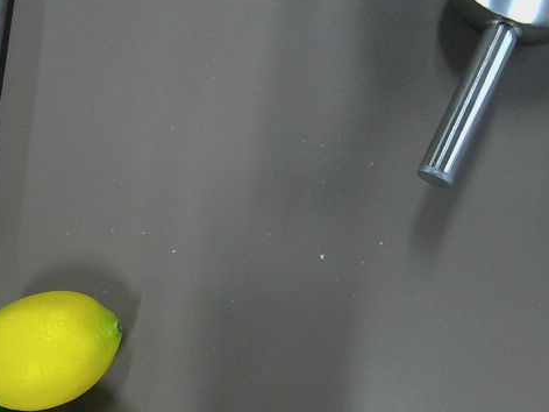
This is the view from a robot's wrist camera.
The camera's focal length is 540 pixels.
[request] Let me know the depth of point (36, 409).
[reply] 32 centimetres
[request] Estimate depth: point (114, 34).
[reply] 37 centimetres
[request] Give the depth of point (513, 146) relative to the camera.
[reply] 32 centimetres
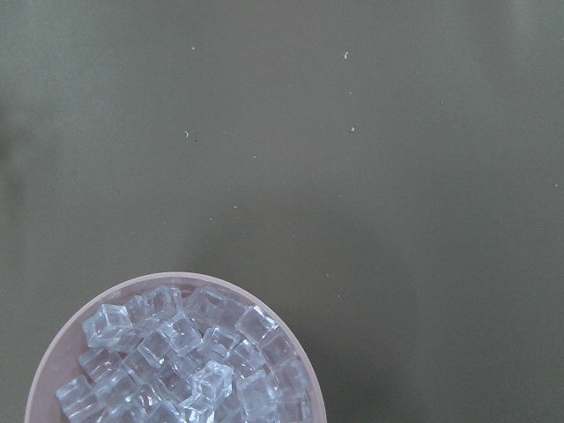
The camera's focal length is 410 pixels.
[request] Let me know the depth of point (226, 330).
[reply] 29 centimetres
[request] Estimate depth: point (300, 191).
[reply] 37 centimetres
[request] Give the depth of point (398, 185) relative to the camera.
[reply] 36 centimetres
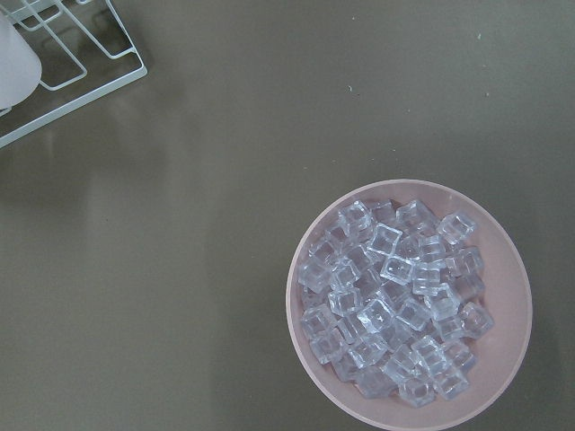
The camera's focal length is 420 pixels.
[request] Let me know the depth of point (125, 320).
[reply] 42 centimetres
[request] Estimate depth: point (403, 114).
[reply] 46 centimetres
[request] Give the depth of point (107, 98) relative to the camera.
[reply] 45 centimetres
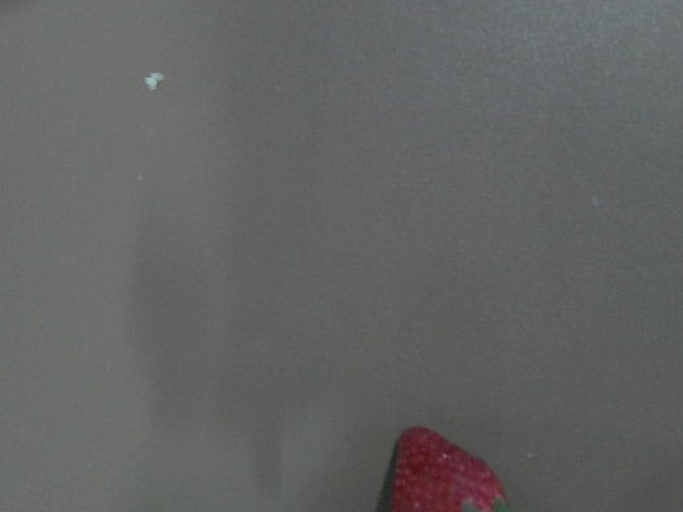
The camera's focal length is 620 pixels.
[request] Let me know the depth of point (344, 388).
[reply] 19 centimetres
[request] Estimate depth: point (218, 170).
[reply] 20 centimetres
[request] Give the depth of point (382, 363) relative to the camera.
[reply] 19 centimetres
